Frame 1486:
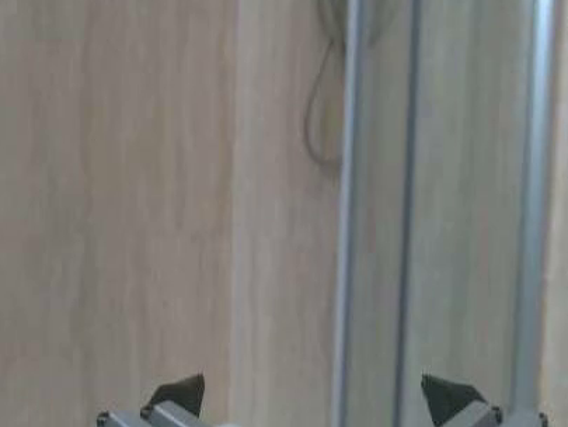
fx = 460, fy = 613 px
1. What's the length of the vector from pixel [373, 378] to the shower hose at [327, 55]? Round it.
About 0.57 meters apart.
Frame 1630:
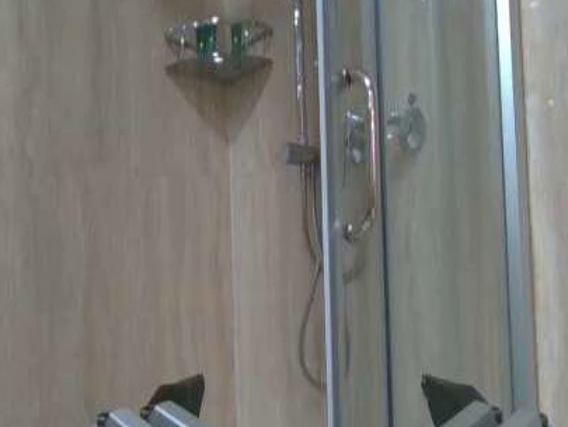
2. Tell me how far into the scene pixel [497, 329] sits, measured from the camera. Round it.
Pixel [497, 329] sits about 0.79 meters away.
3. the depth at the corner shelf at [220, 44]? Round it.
Approximately 1.31 meters.
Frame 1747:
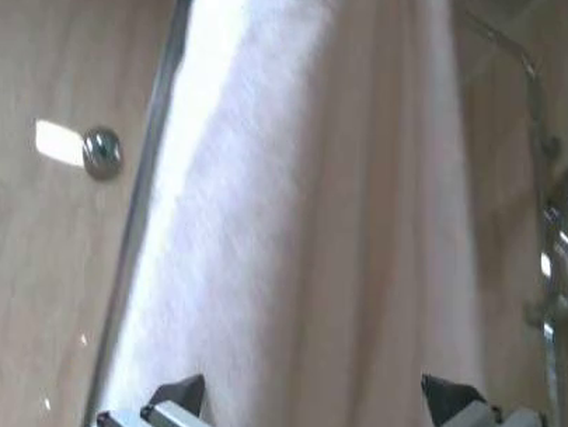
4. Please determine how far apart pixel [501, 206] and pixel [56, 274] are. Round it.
Straight line: 1.06 meters.
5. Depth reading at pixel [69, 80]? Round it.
It's about 1.13 meters away.
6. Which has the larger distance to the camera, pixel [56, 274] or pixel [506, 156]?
Pixel [506, 156], I'd say.
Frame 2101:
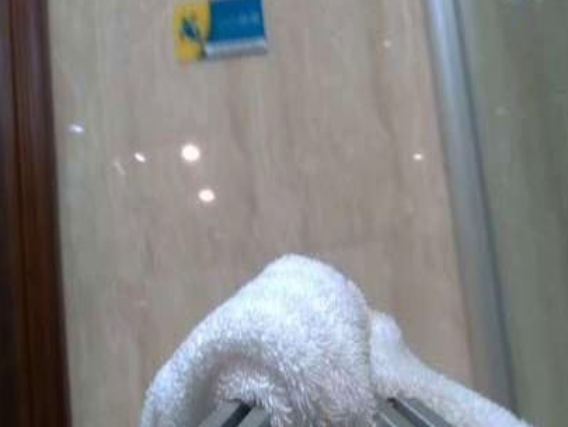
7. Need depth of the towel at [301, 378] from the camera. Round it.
About 0.15 meters.
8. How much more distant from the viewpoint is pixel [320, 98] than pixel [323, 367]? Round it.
Pixel [320, 98] is farther by 0.45 meters.
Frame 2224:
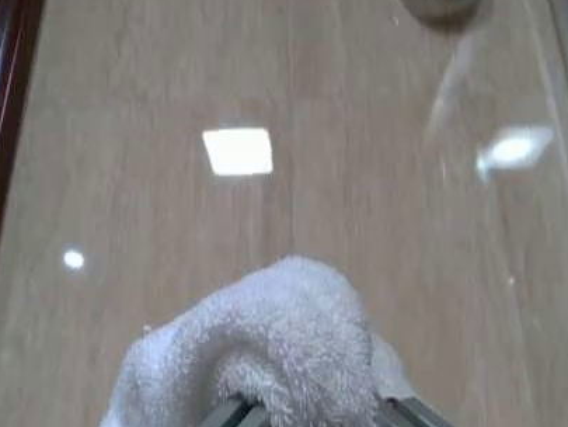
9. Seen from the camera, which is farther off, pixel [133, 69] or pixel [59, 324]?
I'd go with pixel [133, 69].
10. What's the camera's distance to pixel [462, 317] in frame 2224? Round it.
Its depth is about 0.34 meters.
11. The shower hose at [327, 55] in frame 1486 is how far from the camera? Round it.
I'd estimate 1.09 meters.
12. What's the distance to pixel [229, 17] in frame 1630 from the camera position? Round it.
1.43 meters.
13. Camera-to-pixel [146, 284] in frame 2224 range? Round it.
That's 0.37 meters.
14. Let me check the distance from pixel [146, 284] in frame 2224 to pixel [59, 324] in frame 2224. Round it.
I'd say 0.07 meters.
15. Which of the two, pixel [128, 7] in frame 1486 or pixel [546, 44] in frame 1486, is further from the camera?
Pixel [128, 7] in frame 1486, by depth.
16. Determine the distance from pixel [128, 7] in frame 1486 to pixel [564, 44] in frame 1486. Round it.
roughly 0.95 meters
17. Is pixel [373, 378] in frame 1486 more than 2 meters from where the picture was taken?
Nope.
